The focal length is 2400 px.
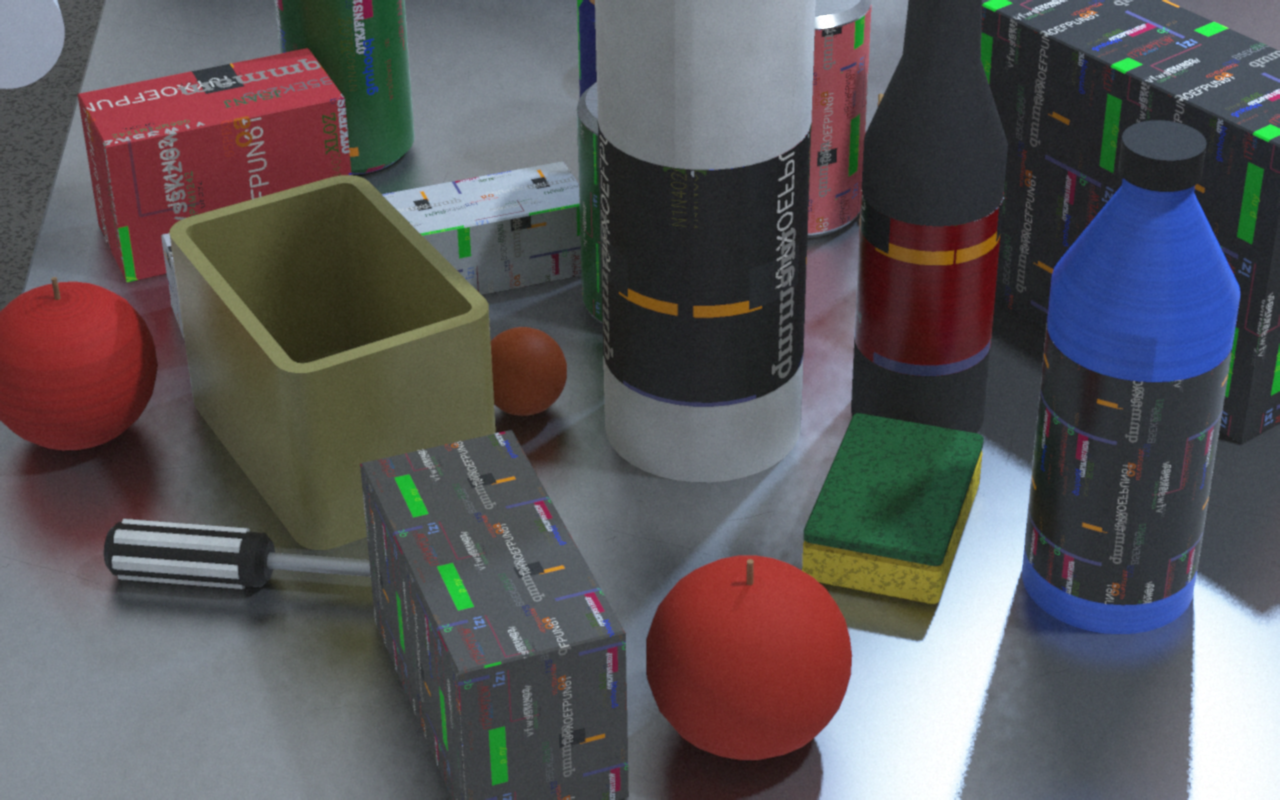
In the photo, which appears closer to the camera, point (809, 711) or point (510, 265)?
point (809, 711)

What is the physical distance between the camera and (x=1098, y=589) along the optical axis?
945 millimetres

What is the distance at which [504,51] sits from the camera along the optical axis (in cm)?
138.4

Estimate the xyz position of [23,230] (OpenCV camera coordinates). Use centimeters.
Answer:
(-67.9, -18.7, 264.2)

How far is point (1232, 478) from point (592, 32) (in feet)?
1.256

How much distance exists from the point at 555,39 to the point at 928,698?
0.593 metres

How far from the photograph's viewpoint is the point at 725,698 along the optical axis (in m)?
0.858

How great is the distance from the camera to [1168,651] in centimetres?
94.7

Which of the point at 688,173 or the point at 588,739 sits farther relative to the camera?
the point at 688,173

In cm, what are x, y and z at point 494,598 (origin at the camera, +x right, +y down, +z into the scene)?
(-5.2, 7.1, 85.2)

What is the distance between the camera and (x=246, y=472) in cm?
104.8

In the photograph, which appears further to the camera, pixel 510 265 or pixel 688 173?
pixel 510 265

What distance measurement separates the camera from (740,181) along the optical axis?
958mm

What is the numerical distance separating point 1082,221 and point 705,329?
20.4cm

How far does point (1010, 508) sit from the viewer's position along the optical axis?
1024 mm

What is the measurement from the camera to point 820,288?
1170 mm

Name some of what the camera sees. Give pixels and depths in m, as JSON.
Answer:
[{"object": "box", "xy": [206, 146], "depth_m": 1.159}, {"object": "screwdriver", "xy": [207, 555], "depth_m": 0.973}]

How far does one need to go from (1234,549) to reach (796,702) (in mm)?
241
